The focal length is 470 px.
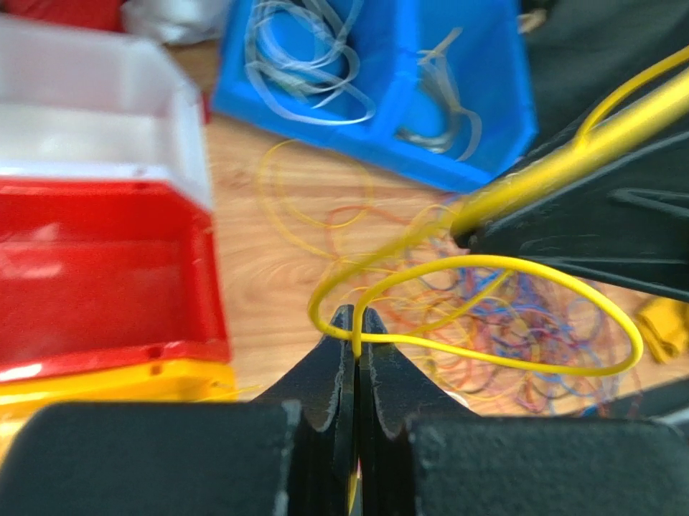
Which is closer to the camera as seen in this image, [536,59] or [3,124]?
[3,124]

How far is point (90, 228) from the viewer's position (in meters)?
0.339

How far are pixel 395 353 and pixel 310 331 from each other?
0.313 metres

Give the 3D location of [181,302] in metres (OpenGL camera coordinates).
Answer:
(-0.129, -0.035, -0.371)

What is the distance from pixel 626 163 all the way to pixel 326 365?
0.081 meters

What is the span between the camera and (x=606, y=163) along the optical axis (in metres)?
0.104

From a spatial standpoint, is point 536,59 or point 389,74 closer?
point 389,74

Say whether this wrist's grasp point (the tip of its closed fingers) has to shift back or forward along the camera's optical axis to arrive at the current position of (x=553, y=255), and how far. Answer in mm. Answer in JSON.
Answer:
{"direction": "back", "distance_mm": 30}

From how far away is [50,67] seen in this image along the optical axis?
350mm

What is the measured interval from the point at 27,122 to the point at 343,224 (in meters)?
0.275

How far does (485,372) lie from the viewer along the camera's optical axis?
1.547 feet

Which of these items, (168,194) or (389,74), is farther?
(389,74)

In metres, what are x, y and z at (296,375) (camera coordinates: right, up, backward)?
(-0.009, -0.023, -0.090)

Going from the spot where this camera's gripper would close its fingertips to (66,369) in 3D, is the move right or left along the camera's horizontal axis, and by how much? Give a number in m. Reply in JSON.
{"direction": "left", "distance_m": 0.155}

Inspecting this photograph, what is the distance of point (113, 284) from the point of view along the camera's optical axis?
356 mm

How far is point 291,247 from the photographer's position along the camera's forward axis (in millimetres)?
432

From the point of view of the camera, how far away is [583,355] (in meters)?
0.539

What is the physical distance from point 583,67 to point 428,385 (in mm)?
540

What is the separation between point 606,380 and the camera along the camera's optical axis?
0.541 meters

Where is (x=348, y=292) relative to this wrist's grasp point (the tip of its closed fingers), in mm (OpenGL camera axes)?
(0, -12, -288)

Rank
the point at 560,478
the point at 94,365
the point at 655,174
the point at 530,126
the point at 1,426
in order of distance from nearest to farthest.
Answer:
1. the point at 560,478
2. the point at 655,174
3. the point at 94,365
4. the point at 1,426
5. the point at 530,126

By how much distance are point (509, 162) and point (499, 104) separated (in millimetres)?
75

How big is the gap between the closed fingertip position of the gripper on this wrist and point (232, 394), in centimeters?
21.4

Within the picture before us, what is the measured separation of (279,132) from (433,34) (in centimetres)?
29.3

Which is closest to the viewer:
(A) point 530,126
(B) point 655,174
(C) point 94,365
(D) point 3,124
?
(B) point 655,174

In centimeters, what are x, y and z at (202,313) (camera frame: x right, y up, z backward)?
(-9.9, -3.9, -33.0)

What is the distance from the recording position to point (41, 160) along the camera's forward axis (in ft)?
1.203
